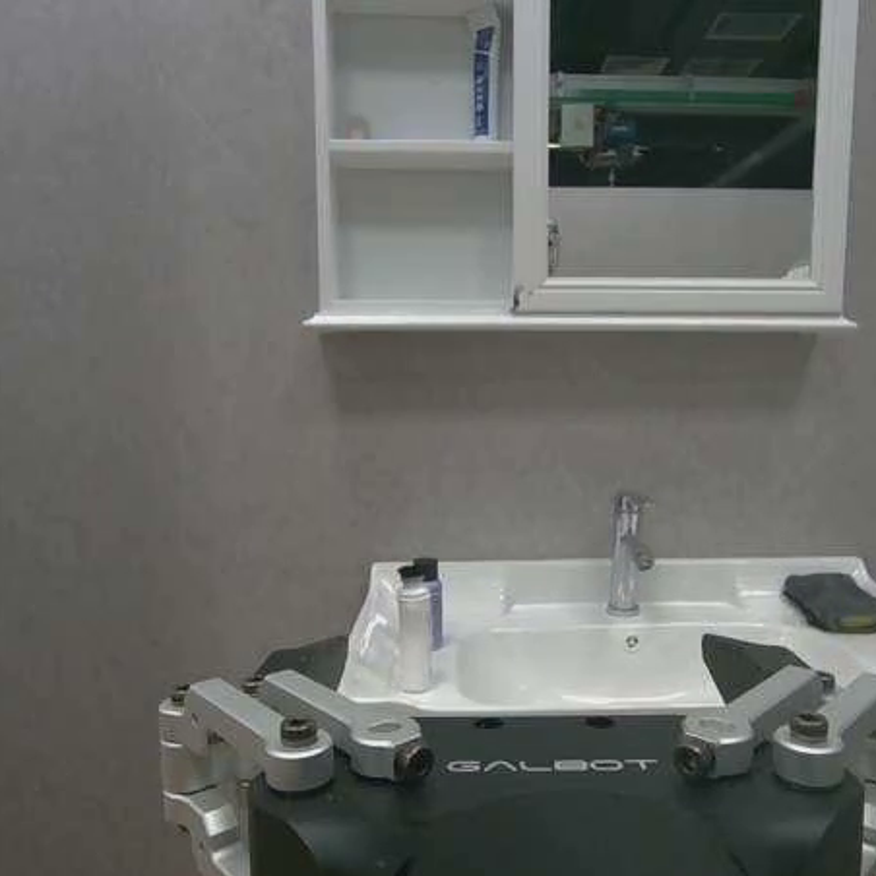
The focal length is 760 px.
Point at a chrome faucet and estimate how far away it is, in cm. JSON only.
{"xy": [632, 557], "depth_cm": 113.3}
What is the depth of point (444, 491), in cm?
119.7
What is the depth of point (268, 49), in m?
1.089
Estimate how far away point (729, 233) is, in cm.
108.5
